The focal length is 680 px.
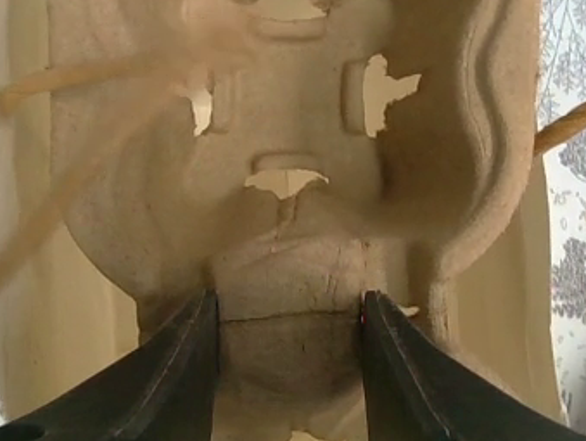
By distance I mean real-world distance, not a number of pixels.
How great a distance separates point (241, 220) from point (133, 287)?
0.113 ft

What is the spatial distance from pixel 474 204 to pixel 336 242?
3.1 cm

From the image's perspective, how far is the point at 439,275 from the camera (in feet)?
0.476

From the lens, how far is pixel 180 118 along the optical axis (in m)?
0.174

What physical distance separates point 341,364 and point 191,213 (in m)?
0.055

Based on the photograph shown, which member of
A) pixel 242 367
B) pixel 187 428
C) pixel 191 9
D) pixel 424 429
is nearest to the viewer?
pixel 424 429

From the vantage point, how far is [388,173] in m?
0.186

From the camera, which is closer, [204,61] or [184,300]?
[184,300]

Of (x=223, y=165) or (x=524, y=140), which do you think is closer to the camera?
(x=524, y=140)

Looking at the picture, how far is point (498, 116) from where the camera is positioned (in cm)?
14.6

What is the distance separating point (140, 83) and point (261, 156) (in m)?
0.041

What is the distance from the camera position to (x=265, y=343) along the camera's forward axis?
145 mm

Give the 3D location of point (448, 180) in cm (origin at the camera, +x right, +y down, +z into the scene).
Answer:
(3.6, -0.9, 15.6)

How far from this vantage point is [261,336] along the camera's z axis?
0.145 meters

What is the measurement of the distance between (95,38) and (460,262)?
92 mm

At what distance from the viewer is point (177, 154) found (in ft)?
0.571

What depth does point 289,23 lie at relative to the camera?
18.3cm

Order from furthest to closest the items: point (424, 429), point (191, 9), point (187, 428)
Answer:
point (191, 9), point (187, 428), point (424, 429)

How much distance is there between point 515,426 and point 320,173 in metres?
0.117

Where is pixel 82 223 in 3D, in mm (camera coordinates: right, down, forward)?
(-45, 1, 147)

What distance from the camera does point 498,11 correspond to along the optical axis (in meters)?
0.145

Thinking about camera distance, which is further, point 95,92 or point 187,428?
point 95,92

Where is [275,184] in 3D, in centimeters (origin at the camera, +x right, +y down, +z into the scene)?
(-0.5, -1.0, 18.5)
